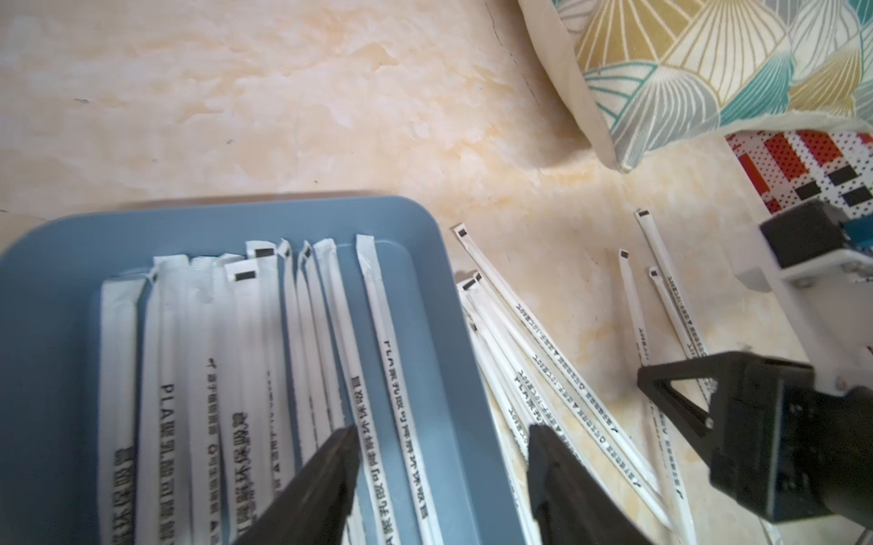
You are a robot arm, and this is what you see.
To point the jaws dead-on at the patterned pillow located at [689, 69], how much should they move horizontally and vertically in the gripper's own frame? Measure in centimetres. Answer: You'd move 16.2 centimetres right and 10.7 centimetres up.
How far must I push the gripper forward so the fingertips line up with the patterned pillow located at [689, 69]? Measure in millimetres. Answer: I'd say 169 millimetres.
